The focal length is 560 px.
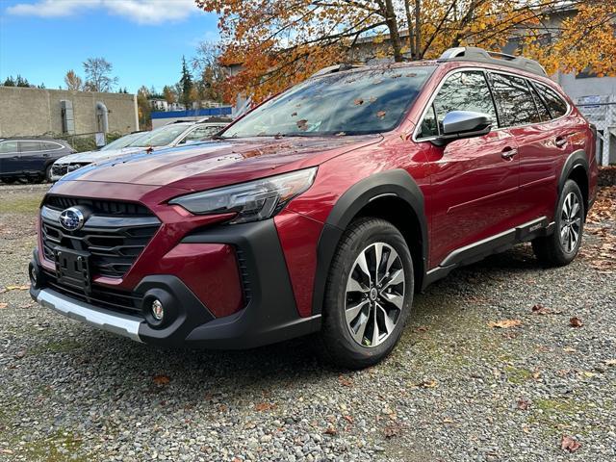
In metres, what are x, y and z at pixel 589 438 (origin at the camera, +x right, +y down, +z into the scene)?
(1.25, 0.92, 2.48)

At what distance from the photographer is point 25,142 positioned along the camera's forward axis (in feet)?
63.3

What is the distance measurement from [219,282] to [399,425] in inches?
42.4

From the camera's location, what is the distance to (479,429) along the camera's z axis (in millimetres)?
2576

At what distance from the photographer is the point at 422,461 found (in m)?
2.36

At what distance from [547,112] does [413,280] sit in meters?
2.59

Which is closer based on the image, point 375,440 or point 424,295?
point 375,440

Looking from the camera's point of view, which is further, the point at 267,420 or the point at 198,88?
the point at 198,88

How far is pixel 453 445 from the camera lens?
97.1 inches

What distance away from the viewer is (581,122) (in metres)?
5.51

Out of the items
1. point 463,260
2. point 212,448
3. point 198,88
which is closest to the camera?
point 212,448

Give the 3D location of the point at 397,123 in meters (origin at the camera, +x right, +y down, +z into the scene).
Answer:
(0.55, -0.66, 3.45)

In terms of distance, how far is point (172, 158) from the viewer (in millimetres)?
3160

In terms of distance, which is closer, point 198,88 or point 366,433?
point 366,433

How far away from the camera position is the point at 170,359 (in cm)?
340

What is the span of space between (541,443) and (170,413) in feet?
5.68

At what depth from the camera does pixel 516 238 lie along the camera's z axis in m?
4.43

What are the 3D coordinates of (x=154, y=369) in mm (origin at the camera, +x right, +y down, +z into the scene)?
(-899, 808, 3273)

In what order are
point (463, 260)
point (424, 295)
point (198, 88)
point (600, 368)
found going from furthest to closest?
point (198, 88) > point (424, 295) > point (463, 260) > point (600, 368)

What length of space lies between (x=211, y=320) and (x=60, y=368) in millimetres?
1337

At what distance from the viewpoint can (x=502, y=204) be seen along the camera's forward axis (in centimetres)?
415

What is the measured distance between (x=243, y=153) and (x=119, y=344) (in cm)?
157

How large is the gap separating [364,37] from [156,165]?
9334mm
